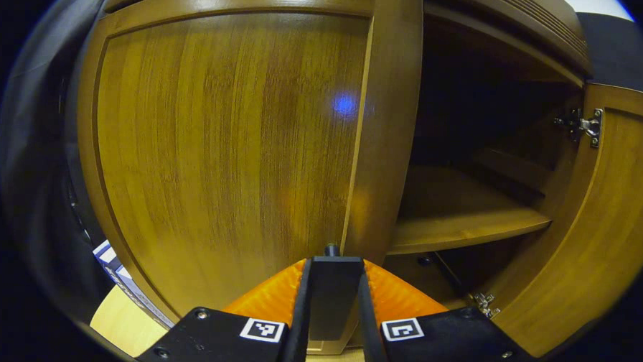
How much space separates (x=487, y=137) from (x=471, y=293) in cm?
35.9

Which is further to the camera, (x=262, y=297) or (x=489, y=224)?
(x=489, y=224)

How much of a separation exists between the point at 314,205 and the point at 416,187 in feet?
0.710

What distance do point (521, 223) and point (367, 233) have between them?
21.1 centimetres

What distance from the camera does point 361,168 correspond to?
13.5cm

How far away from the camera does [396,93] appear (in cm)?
11.5

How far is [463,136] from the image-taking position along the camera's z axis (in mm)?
398

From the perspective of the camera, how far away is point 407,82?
0.112 meters

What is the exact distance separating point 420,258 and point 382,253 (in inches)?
17.29

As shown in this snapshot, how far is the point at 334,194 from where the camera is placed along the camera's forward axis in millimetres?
146

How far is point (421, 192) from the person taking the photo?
29.7cm

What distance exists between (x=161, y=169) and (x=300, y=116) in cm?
10.8

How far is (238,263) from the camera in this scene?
0.171 m

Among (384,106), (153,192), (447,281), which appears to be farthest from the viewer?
(447,281)

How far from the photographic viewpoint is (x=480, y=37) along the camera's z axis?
11.5cm

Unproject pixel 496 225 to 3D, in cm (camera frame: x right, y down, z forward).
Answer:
(19.5, 6.4, 20.2)

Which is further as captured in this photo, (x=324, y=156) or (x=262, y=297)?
(x=324, y=156)

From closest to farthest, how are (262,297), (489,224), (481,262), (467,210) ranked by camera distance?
(262,297) < (489,224) < (467,210) < (481,262)

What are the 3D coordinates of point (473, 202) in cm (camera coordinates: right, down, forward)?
(20.5, 4.0, 26.3)

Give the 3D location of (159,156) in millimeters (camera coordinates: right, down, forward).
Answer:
(-113, -15, 131)

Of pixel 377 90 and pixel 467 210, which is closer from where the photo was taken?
pixel 377 90

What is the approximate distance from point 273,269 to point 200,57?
0.180 m

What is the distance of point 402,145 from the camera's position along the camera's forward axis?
12.9cm
